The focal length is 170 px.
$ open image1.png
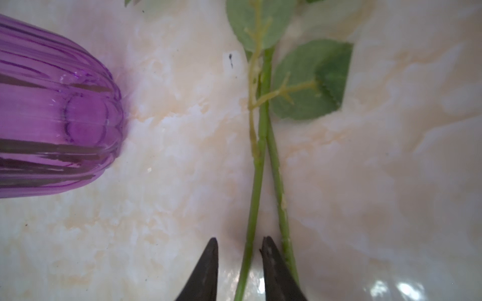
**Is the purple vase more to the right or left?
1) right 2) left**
2)

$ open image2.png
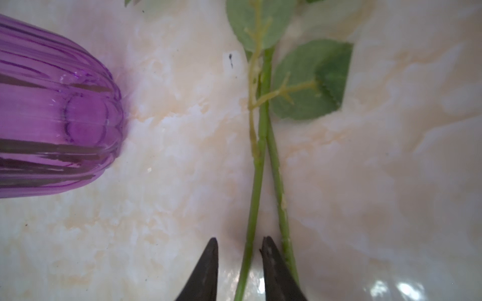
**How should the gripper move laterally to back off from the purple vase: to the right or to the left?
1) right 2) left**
1)

